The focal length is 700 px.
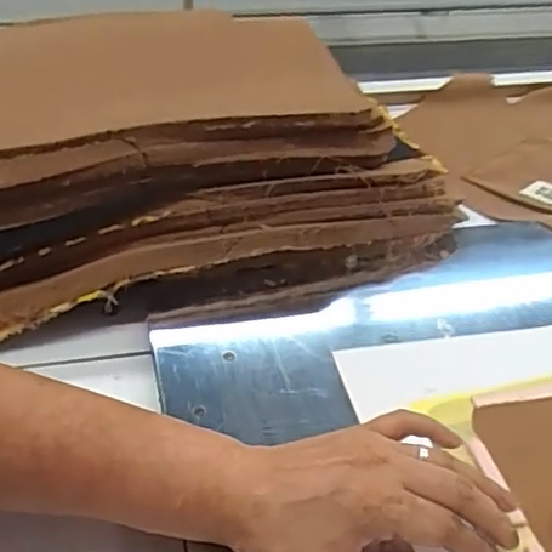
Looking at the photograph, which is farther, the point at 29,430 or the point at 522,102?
the point at 522,102

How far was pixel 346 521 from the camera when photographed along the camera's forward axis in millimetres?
339

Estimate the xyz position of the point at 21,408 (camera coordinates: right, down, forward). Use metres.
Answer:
(-0.133, 0.069, 0.351)

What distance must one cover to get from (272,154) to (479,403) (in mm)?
237

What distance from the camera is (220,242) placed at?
21.04 inches

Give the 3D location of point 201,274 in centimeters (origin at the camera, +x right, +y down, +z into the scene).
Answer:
(-5.8, -0.1, 54.3)

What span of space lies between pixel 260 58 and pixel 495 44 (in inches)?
24.76

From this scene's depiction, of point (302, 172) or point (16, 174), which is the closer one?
point (16, 174)

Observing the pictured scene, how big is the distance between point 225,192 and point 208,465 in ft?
0.79

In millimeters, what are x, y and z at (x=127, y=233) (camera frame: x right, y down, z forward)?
(-111, -31, 517)

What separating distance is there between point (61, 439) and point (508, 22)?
1100 mm

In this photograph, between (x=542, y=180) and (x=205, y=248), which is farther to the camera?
(x=542, y=180)

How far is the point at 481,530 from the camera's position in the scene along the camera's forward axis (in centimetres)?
36.9

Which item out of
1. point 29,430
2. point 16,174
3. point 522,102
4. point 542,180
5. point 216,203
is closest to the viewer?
point 29,430

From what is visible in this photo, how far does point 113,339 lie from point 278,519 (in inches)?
8.69

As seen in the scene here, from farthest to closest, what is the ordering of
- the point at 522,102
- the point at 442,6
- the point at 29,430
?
the point at 442,6, the point at 522,102, the point at 29,430

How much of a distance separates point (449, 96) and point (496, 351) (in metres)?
0.41

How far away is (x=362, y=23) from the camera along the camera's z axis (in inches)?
43.74

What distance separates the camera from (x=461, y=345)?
519 millimetres

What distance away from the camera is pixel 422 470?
361 mm

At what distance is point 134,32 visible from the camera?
696 mm

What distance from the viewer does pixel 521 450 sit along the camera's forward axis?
18.09 inches

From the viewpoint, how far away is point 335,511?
342mm
